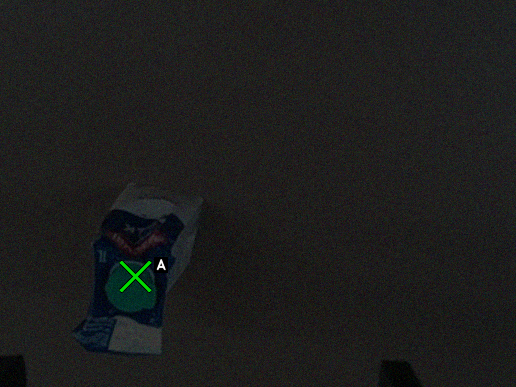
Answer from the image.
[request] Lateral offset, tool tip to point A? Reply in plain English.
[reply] From here, 6.2 cm to the left.
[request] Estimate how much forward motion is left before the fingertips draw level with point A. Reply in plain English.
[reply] 22.9 cm ahead.
